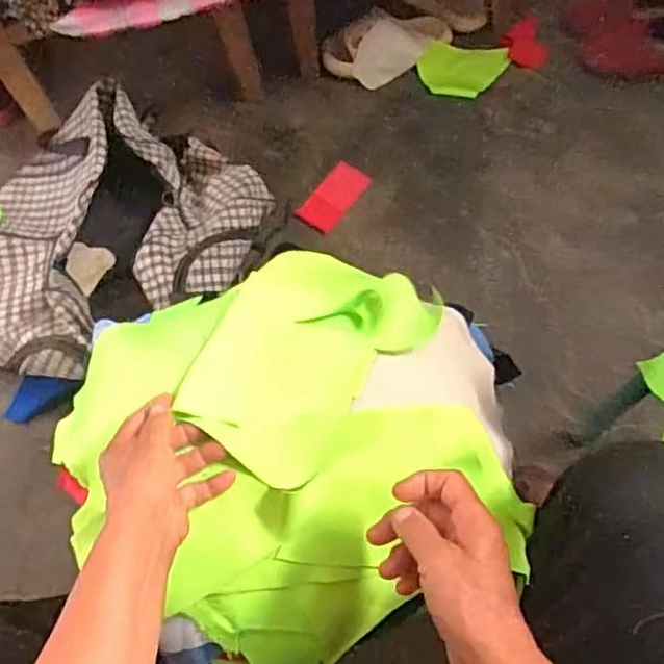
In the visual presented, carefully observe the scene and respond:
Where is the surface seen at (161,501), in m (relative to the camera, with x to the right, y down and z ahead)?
(-0.113, 0.112, 0.455)

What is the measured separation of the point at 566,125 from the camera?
3.715 feet

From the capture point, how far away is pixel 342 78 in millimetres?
1200

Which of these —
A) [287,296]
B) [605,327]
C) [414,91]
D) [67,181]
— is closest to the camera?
[287,296]

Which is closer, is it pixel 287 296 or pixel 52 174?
pixel 287 296

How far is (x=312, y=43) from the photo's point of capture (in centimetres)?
117.5

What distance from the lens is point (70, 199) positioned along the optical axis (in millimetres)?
1072

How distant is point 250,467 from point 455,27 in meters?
0.991

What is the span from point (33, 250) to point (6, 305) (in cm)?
9.9

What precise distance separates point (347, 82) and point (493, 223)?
1.301ft

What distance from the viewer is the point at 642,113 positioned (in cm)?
110.5

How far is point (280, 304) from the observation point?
1.934 ft

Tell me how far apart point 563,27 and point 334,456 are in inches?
38.00

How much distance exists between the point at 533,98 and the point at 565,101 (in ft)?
0.176

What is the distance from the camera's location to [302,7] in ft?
3.756

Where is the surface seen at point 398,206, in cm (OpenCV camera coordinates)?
(10.3, -19.6, 107.4)

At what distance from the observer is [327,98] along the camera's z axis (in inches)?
46.86

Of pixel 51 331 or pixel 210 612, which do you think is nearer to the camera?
pixel 210 612

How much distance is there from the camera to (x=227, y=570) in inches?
20.84

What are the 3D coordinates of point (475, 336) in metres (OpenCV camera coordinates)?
(0.142, 0.005, 0.683)

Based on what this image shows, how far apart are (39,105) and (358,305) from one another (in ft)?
2.714

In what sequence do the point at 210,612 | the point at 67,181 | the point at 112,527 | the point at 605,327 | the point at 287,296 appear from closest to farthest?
the point at 112,527 < the point at 210,612 < the point at 287,296 < the point at 605,327 < the point at 67,181

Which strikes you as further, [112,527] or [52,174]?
[52,174]
